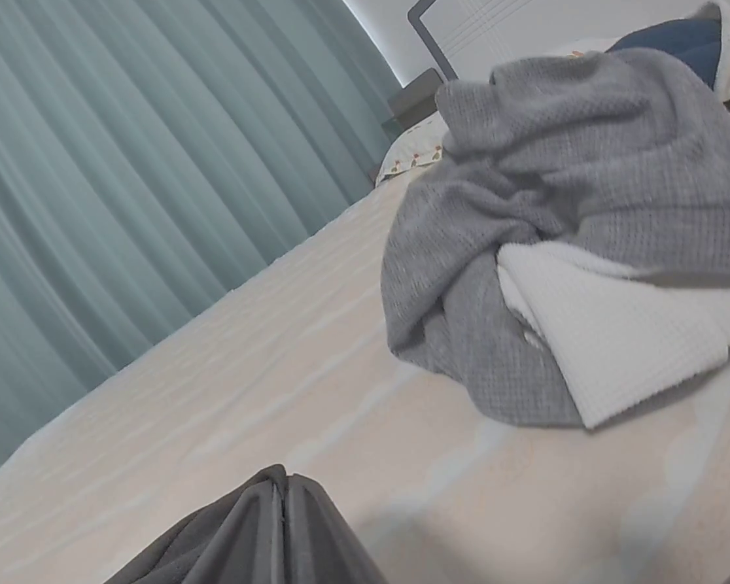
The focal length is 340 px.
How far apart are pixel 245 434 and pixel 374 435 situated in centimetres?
11.7

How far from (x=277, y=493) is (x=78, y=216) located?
142.1 cm

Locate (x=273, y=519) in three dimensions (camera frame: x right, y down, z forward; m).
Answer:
(-0.019, 0.053, 0.067)

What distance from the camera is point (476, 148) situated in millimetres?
196

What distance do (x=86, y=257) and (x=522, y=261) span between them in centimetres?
141.2

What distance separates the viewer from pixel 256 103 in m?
1.176

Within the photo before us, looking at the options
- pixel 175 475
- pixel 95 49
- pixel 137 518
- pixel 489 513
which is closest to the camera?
pixel 489 513

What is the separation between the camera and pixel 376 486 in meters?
0.148

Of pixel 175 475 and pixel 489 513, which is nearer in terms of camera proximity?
pixel 489 513

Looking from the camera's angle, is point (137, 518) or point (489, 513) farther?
point (137, 518)

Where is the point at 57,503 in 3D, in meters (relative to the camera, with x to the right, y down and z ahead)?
(-0.356, 0.264, 0.253)

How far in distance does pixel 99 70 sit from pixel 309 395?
1.490 metres

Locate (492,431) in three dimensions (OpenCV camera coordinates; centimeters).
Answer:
(6.0, 6.1, 14.8)

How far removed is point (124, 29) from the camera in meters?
0.909

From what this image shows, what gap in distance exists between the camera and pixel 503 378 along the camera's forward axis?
0.145 m

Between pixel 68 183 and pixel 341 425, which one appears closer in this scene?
pixel 341 425

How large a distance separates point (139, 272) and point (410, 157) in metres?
1.036

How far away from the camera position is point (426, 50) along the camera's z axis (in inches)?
45.99

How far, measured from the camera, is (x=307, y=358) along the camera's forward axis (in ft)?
0.994

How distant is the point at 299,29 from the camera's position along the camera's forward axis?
3.975ft

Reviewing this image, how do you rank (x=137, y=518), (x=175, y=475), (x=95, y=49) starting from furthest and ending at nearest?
1. (x=95, y=49)
2. (x=175, y=475)
3. (x=137, y=518)

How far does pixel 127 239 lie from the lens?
3.477 feet

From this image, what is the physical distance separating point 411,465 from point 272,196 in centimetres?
124.5
